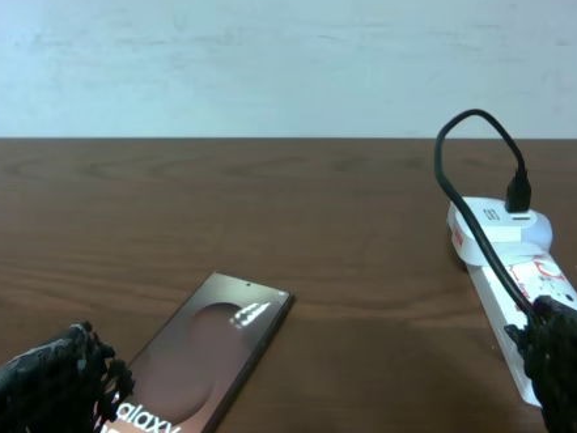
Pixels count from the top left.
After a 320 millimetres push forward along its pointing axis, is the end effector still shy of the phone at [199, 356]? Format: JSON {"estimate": false}
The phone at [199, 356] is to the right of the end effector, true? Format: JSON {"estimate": false}
